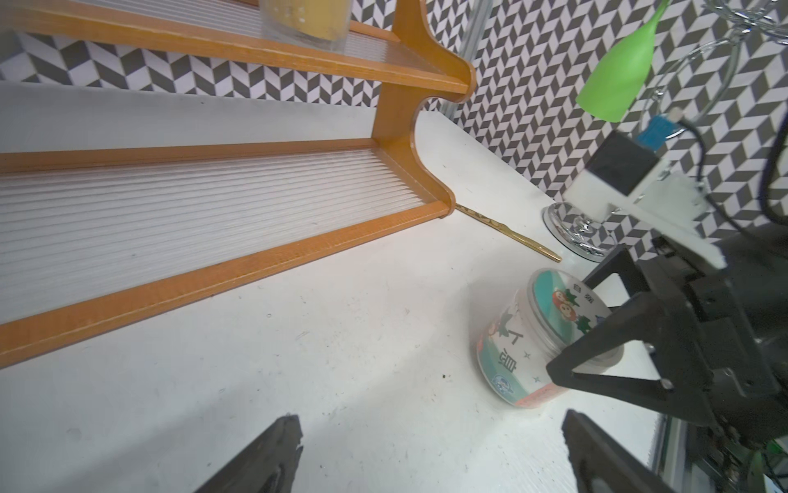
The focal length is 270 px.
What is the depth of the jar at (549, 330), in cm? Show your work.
True size ≈ 11.4 cm
Opposite edges: (497, 394), (587, 286)
Size in the image = √((587 − 497)² + (394 − 286)²) = 141 px
Depth = focal length × true size / size in the image = 270 × 11.4 / 141 = 21.8 cm
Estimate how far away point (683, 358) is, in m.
0.140
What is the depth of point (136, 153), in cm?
28.5
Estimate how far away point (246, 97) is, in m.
0.471
